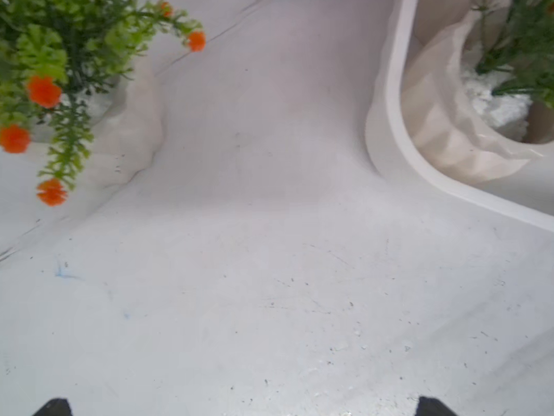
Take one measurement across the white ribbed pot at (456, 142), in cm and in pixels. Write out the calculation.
Real span ≈ 8.4 cm
Edge pixels: (422, 49), (517, 170)
Span in the image = √((517 − 422)² + (170 − 49)²) = 154 px
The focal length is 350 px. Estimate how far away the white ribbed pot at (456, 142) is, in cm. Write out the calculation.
Distance = focal length × real span ÷ span in the image = 350 × 8.4 ÷ 154 = 19.1 cm
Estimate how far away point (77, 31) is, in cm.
12.6
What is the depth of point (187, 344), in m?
0.24
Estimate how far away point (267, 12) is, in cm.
26.1
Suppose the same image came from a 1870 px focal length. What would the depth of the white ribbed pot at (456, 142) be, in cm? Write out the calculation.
Distance = focal length × real span ÷ span in the image = 1870 × 8.4 ÷ 154 = 102.0 cm
